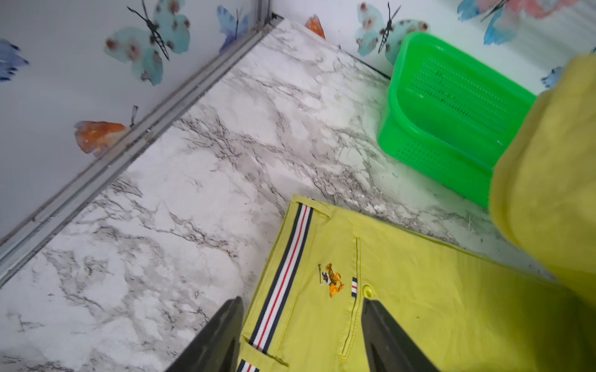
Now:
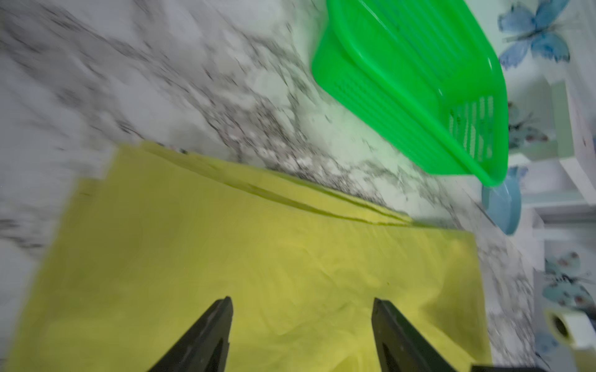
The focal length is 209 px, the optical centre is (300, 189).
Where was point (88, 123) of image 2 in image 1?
[257, 189]
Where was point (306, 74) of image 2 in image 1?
[374, 146]
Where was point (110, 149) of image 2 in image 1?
[266, 203]
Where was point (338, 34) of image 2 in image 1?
[399, 122]
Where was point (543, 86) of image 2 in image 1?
out of view
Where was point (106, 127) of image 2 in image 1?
[265, 191]
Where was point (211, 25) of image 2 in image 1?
[313, 127]
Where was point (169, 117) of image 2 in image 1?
[294, 183]
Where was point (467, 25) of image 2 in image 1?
[510, 90]
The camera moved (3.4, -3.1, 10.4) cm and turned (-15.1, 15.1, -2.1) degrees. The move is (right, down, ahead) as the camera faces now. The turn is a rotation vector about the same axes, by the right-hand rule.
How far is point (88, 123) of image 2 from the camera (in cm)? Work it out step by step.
Same point in image 1: (257, 189)
Lens distortion: small
Corrected for the turn = (257, 189) rotated by (15.1, -15.1, 2.1) degrees = (193, 126)
Disparity in x = 193 - 88 = 105 px
Pixels from centre = 193 - 300 = -107 px
Depth = (focal length * move right - pixels from centre * move ahead) / disparity = (209 * 3.4 - (-107) * 10.4) / 105 = (710.6 - (-1112.8)) / 105 = 1823.4 / 105 = 17.4 cm
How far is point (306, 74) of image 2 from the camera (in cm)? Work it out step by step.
Same point in image 1: (374, 146)
Lens distortion: small, but non-square pixels can throw off triangulation
Estimated depth ≈ 29.3 cm
